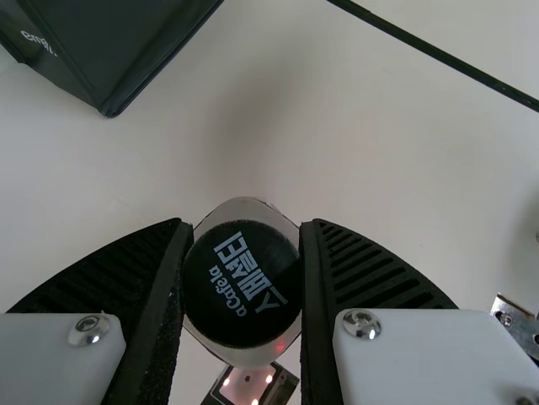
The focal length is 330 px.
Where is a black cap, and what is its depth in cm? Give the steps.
Pixel: (242, 273)
Edges: (242, 220), (242, 348)
Size in the image = 348 - 220 = 128 px
True size: about 3.9 cm
Depth = focal length * true size / size in the image = 330 * 3.9 / 128 = 10.1 cm
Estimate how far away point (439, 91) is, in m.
0.379
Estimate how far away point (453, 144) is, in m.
0.360
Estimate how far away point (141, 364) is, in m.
0.066
